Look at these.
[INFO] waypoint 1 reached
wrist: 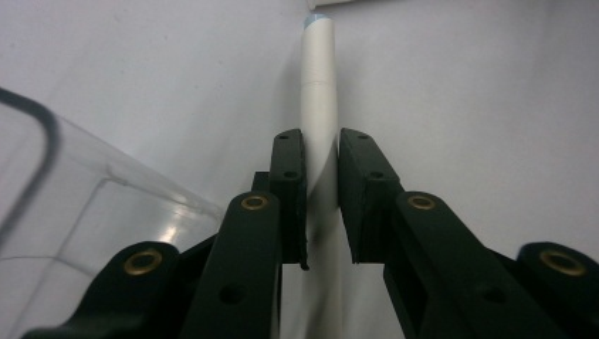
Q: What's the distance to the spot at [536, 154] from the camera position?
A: approx. 127 millimeters
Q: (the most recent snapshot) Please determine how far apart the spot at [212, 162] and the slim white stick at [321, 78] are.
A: approx. 60 millimeters
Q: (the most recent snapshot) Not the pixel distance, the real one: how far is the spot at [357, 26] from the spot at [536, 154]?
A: approx. 97 millimeters
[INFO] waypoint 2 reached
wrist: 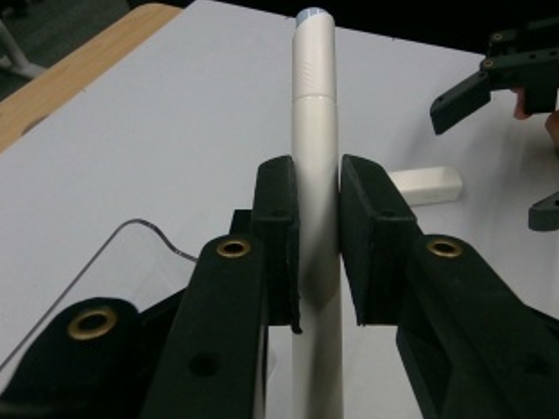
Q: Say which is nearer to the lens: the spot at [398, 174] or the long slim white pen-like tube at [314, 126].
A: the long slim white pen-like tube at [314, 126]
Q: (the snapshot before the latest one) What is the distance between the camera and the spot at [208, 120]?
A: approx. 138 millimeters
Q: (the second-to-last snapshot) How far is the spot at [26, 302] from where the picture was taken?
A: approx. 120 millimeters
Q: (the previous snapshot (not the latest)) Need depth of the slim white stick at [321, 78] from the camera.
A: approx. 104 millimeters
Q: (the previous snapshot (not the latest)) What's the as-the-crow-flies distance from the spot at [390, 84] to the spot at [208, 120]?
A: approx. 84 millimeters
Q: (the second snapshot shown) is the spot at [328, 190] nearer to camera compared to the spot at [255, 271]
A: no
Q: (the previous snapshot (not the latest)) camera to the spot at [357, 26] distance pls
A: approx. 147 millimeters
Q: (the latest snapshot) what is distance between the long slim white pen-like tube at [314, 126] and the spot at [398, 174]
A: approx. 181 millimeters
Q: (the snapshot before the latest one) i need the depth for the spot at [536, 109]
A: approx. 132 millimeters
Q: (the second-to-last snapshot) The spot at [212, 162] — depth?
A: approx. 132 millimeters
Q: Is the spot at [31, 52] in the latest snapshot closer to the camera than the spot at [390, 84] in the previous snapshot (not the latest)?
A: no
